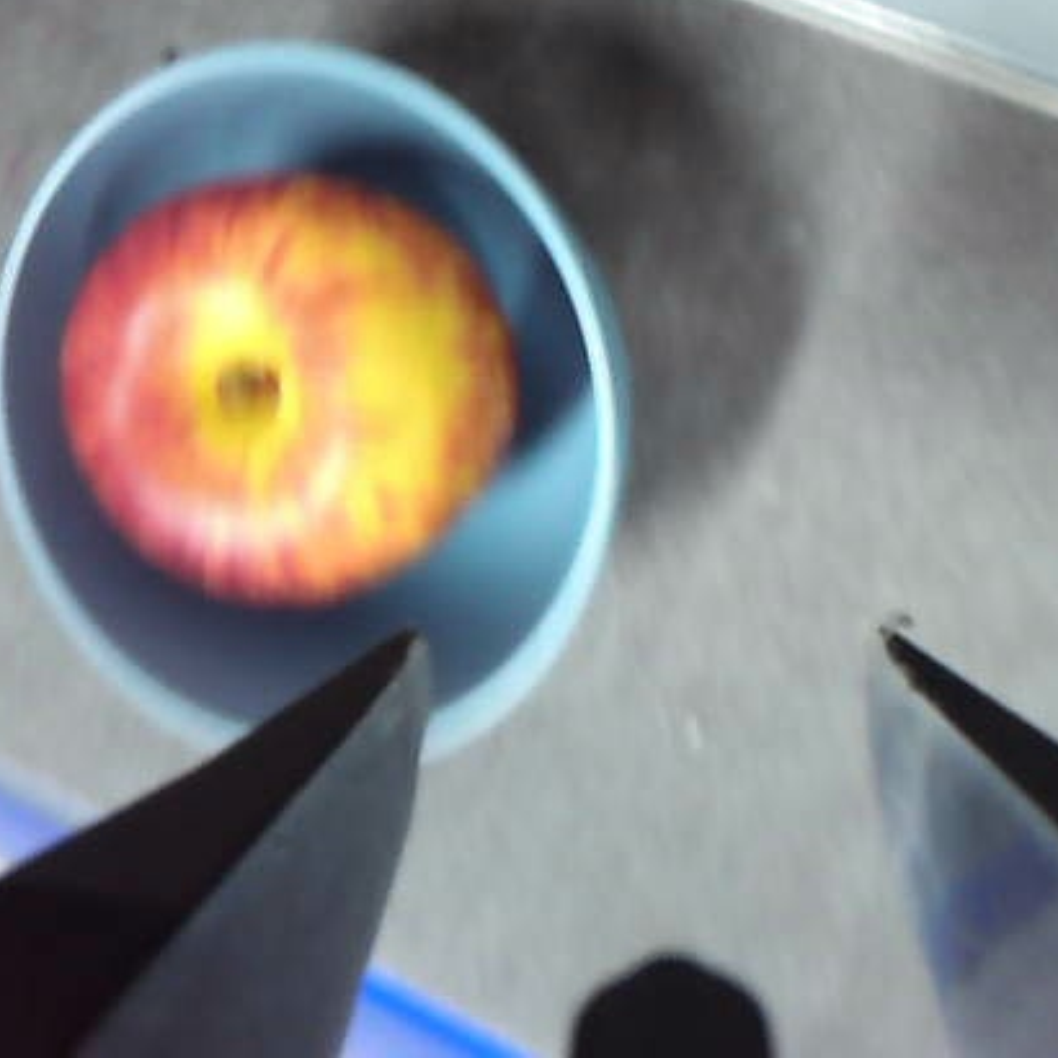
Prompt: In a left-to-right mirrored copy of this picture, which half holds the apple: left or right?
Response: right

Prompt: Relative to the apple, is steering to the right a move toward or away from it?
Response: away from

